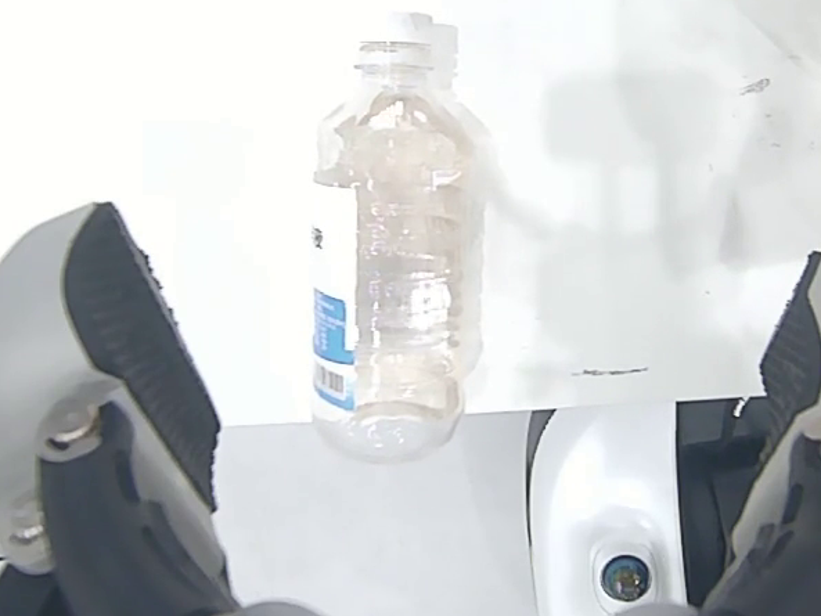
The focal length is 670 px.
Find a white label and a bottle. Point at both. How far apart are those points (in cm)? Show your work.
White label: at (334, 206), depth: about 25.7 cm
Bottle: at (395, 202), depth: about 26.8 cm
Offset in the image plane: about 2.2 cm
Depth offset = 26.8 - 25.7 = 1.1 cm
Total distance = sqrt(offset in the image plane^2 + depth offset^2) = sqrt(2.2^2 + 1.1^2) = 2.5 cm
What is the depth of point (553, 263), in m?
0.309
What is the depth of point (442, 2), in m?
0.289
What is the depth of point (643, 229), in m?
0.303
